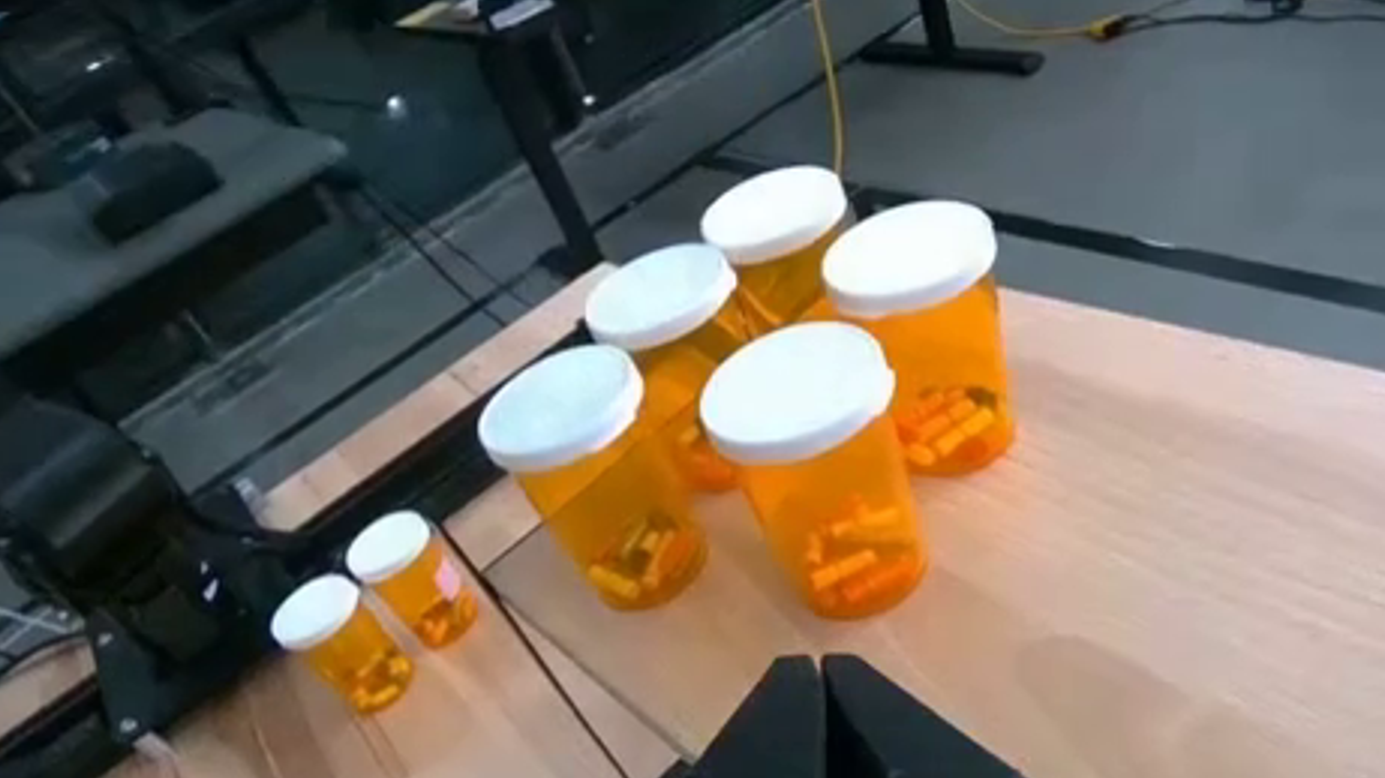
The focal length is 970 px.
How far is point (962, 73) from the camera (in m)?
3.086
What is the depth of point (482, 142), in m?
3.416
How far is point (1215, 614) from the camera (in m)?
0.215
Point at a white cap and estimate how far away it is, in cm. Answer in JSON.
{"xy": [914, 253], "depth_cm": 25.4}
